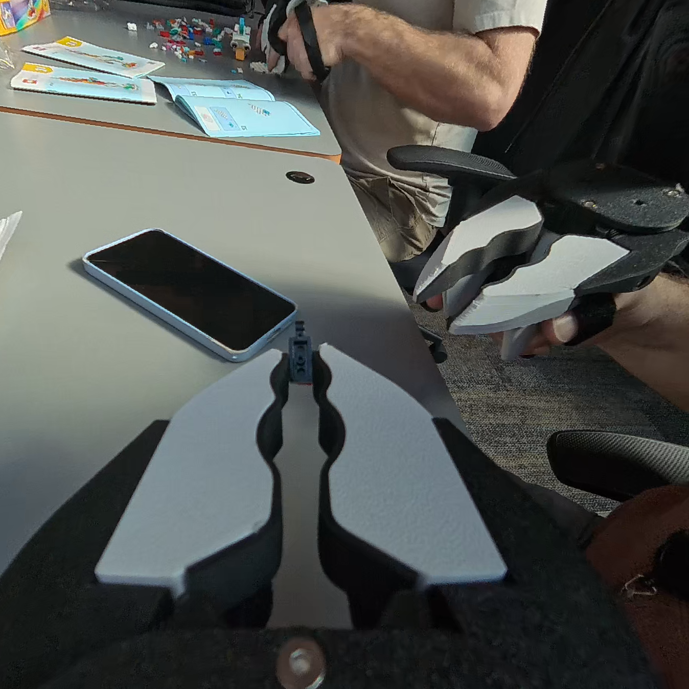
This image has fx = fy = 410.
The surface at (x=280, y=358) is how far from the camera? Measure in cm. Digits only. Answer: 11.8
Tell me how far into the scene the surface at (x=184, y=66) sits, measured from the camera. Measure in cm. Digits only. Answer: 75.3
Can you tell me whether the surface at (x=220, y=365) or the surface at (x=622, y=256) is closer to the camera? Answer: surface at (x=622, y=256)
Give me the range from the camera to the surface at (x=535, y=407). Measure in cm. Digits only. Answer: 143.6
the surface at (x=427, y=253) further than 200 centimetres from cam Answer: No
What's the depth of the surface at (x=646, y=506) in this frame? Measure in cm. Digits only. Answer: 28.2
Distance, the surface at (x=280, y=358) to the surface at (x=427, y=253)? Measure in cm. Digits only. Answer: 86.8
